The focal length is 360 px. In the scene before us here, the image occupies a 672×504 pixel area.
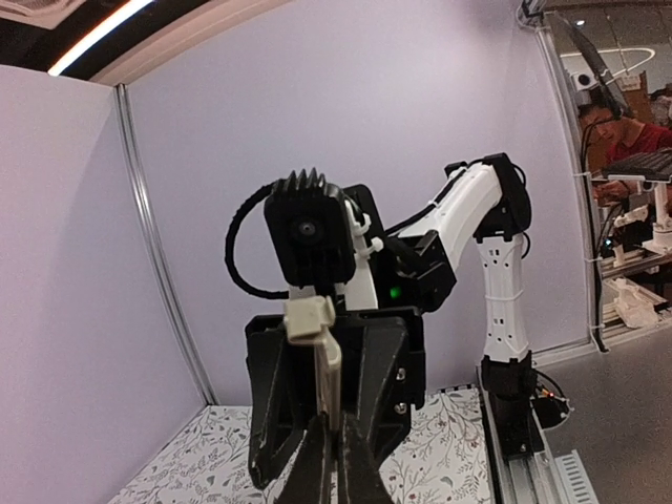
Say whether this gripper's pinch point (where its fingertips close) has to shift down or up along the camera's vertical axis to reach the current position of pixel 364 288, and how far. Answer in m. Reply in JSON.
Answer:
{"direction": "up", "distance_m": 0.024}

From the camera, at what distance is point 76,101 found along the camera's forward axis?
0.686 m

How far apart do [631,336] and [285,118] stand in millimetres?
936

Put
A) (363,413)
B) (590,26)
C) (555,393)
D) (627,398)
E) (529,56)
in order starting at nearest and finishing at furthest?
1. (363,413)
2. (627,398)
3. (555,393)
4. (529,56)
5. (590,26)

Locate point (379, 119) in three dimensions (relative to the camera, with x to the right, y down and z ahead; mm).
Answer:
(97, -264, 704)

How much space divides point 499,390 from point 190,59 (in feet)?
3.234

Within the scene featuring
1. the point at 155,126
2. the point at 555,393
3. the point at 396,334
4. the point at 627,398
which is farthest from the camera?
the point at 155,126

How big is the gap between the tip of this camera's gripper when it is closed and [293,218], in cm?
9.6

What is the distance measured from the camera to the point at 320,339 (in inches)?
3.13

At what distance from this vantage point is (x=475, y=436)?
0.531 metres

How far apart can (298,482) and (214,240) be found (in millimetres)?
844

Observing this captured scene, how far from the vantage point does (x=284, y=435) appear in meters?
0.159

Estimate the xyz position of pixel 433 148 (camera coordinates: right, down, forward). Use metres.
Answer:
(0.204, -0.200, 0.689)

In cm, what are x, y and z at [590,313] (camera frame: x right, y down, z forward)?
(57.6, 14.8, 64.9)

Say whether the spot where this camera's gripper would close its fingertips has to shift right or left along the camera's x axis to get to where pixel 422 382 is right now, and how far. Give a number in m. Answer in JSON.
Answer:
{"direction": "right", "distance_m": 0.053}

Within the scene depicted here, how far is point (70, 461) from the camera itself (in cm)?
48.2

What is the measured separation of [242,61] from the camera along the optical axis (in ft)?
2.462

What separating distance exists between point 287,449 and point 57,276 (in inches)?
27.51

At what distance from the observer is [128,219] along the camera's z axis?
0.828m

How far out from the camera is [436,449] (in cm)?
53.3

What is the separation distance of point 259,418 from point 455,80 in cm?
71.7

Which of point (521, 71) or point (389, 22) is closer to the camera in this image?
point (521, 71)

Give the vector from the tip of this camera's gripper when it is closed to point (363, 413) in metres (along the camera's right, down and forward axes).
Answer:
(0.012, 0.013, 0.037)

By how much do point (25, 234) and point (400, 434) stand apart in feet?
2.453

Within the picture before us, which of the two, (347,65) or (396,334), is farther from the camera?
(347,65)

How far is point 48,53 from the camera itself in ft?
5.462

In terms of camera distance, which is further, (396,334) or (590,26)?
(590,26)
